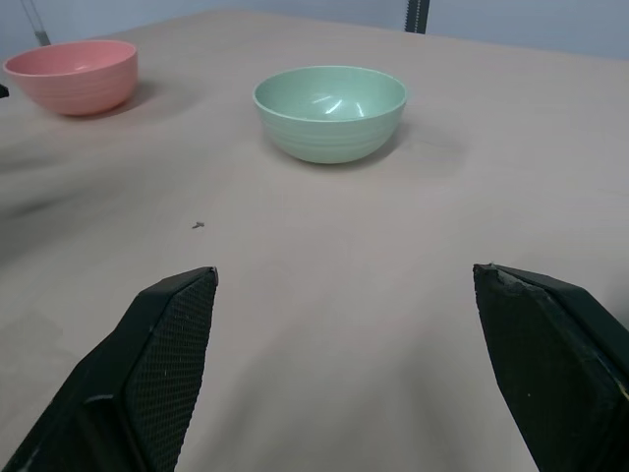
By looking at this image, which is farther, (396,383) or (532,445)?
(396,383)

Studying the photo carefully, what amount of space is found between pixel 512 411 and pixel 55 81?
0.445m

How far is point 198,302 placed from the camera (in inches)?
3.47

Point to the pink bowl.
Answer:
(73, 77)

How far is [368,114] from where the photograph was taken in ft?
1.243

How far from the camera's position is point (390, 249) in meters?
0.258

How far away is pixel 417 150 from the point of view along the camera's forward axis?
35.7 cm

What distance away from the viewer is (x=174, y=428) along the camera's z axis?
0.072 metres

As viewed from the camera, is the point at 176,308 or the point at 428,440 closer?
the point at 176,308

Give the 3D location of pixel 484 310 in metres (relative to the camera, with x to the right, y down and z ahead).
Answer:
(0.043, 0.018, 0.095)

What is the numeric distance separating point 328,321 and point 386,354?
0.120ft

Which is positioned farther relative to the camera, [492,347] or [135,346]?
[492,347]

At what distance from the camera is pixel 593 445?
0.059 meters

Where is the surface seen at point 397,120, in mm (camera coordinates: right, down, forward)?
(71, -93, 311)

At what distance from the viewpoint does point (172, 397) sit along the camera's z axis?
0.071 metres

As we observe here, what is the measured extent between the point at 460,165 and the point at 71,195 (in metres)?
0.328

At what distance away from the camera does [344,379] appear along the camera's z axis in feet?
0.603

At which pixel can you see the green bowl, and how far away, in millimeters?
[330, 110], 378 millimeters

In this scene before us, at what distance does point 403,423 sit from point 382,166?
223 mm
